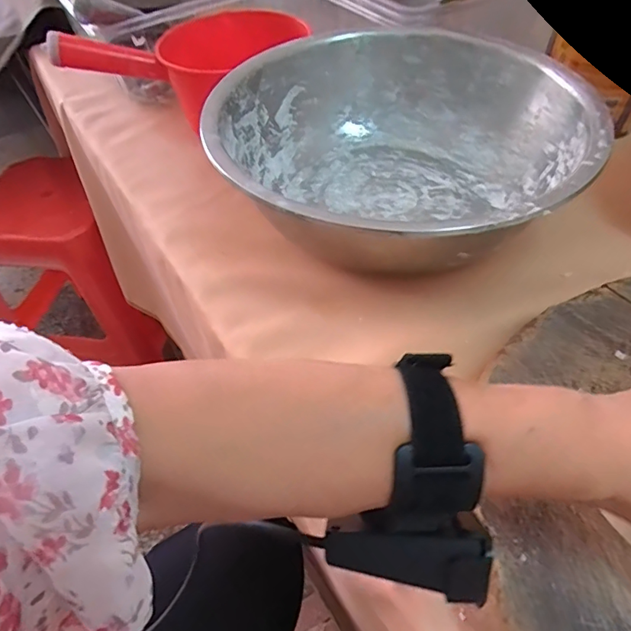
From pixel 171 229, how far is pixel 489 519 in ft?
1.28

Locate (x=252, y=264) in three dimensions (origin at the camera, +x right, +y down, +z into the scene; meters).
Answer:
(-0.060, -0.049, 0.447)

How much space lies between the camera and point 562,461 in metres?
0.18

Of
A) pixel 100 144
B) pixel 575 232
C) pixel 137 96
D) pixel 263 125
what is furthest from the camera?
pixel 137 96

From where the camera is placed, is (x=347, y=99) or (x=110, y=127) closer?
(x=347, y=99)

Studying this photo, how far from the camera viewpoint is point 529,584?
234 millimetres

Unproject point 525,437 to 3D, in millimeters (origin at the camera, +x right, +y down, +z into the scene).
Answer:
(83, 48, 186)

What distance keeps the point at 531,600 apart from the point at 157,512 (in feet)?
0.60

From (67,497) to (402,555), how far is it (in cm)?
14.5

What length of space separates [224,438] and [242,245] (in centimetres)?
31.5

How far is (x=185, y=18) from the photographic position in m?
0.58

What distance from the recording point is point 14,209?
2.920ft

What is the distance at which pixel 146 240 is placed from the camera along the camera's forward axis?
1.638 ft

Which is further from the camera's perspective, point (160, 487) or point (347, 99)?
point (347, 99)

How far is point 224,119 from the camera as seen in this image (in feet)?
1.43

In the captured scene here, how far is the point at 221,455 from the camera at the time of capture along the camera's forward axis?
0.17 m

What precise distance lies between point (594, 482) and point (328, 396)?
11.0 cm

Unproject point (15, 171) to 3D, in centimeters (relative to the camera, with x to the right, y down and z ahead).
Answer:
(-63.3, -30.3, 99.3)

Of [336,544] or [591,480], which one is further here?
[336,544]

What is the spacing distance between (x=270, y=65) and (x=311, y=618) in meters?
0.90

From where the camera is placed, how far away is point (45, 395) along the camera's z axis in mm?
146

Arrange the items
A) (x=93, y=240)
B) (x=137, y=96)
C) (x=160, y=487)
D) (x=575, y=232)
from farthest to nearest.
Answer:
1. (x=93, y=240)
2. (x=137, y=96)
3. (x=575, y=232)
4. (x=160, y=487)

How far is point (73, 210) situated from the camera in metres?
0.87
